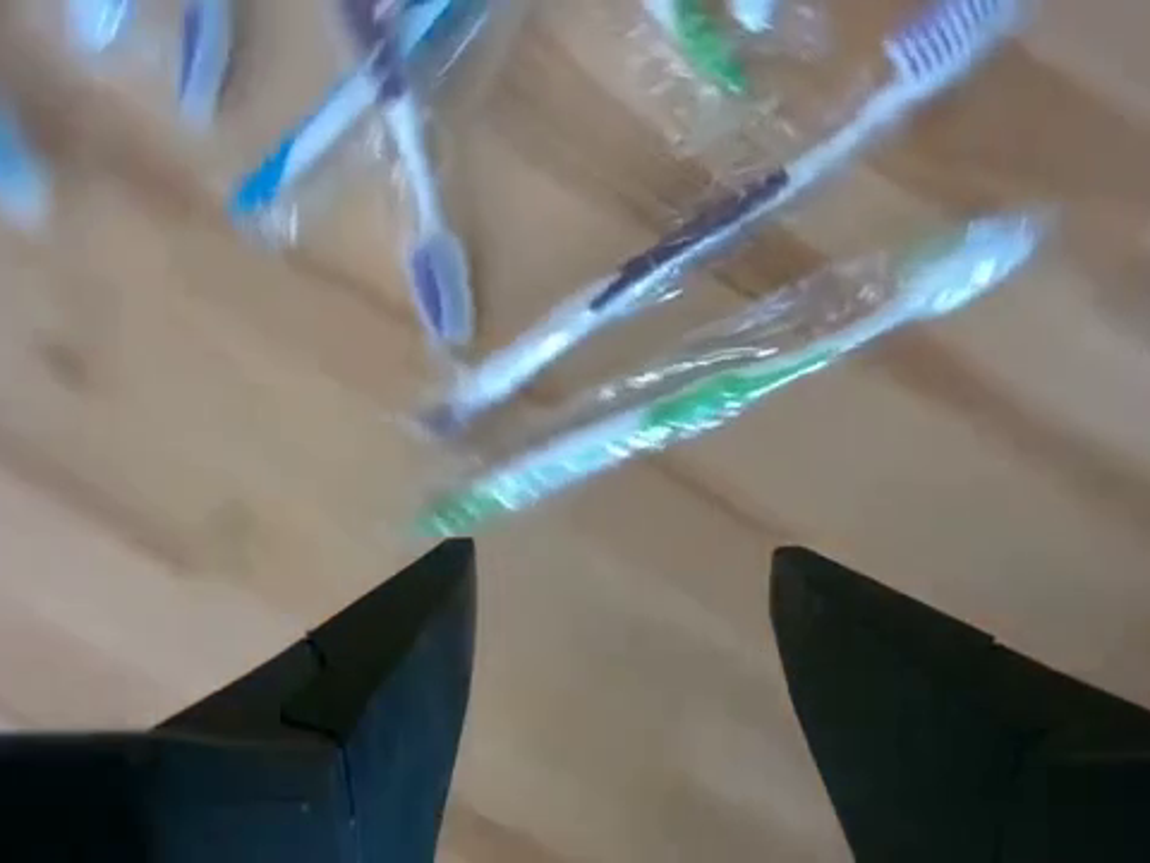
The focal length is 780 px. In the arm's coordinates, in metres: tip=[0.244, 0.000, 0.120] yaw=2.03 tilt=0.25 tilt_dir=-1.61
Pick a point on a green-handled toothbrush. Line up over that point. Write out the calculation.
Green-handled toothbrush: at (727, 394)
Spot straight below the gripper: (681, 411)
Error right in the picture ~ 0.012 m
Error up in the picture ~ 0.005 m
Picture right, in the arm's axes = (cos(yaw), sin(yaw)) = (cos(2.03), sin(2.03)) = (-0.443, 0.896)
Picture up, in the arm's axes = (-sin(yaw), cos(yaw)) = (-0.896, -0.443)
Move = error right * picture right + error up * picture up = 0.012 * (-0.443, 0.896) + 0.005 * (-0.896, -0.443) = (-0.010, 0.009) m
New position = tip + move = (0.244, 0.000) + (-0.010, 0.009) = (0.234, 0.009) m
Length of the move = sqrt((-0.010)**2 + 0.009**2) = 0.013 m
Lined up before the move (within 0.02 m)? 0.013 < 0.02, so yes
